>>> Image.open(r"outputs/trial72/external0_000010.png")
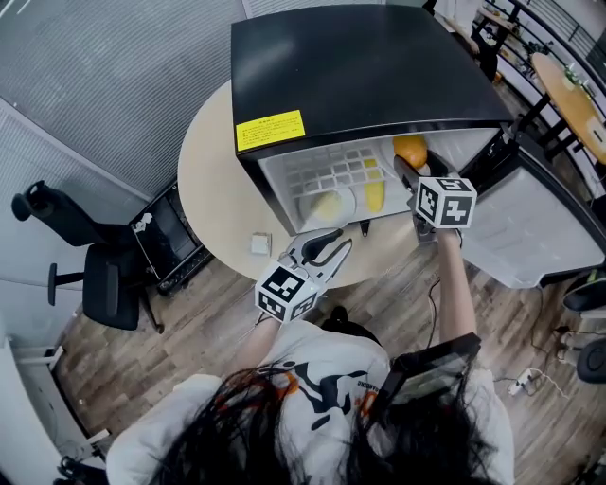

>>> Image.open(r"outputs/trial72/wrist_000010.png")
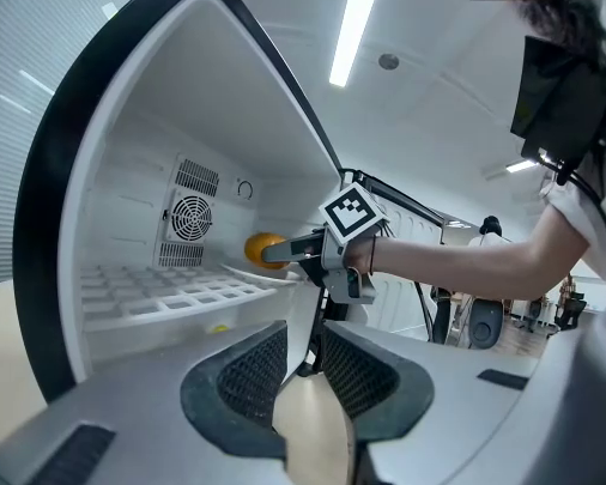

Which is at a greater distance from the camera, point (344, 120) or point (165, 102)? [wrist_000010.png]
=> It's point (344, 120).
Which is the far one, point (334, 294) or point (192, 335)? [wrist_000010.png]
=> Probably point (192, 335).
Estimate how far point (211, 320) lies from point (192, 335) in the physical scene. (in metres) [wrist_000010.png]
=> About 0.055 m, straight-line.
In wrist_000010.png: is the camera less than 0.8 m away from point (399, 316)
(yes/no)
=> Yes
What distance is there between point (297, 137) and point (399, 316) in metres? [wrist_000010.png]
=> I'd say 0.500 m.
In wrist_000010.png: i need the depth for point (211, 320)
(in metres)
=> Approximately 0.371 m.
